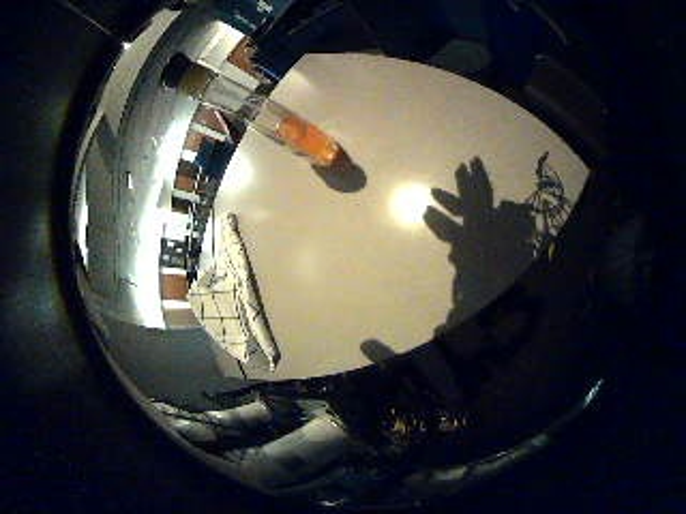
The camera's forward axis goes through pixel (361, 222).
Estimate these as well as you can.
Need the closer of the spot at (281, 150) and the spot at (376, 180) to the camera.
(A) the spot at (281, 150)
(B) the spot at (376, 180)
(B)

Need the closer of the spot at (299, 118) and the spot at (464, 328) to the camera.
(A) the spot at (299, 118)
(B) the spot at (464, 328)
(A)

Need the closer of the spot at (318, 86) and the spot at (414, 320) to the camera.
(A) the spot at (318, 86)
(B) the spot at (414, 320)
(B)

